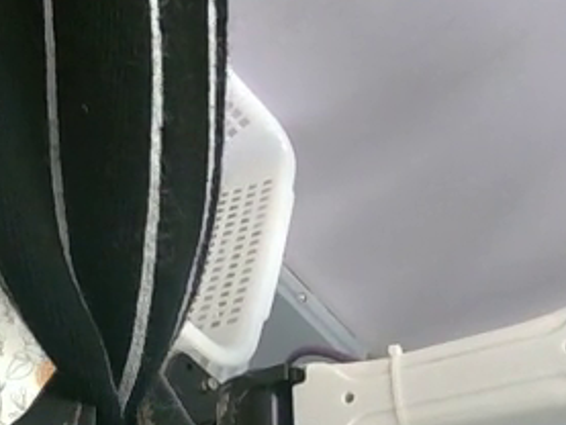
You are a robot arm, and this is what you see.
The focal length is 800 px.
[request] Q: distance between the surface at (358, 299) and the surface at (538, 142)?
Options: 24.0 cm | 39.7 cm
[reply] 24.0 cm
[request] How far is the surface at (109, 223) from me, looking through this camera?
Options: 18.0 cm | 31.2 cm | 54.2 cm | 10.4 cm
[reply] 10.4 cm
[request] distance camera the surface at (254, 405)
Options: 22.7 cm | 109.6 cm | 49.8 cm
[reply] 49.8 cm
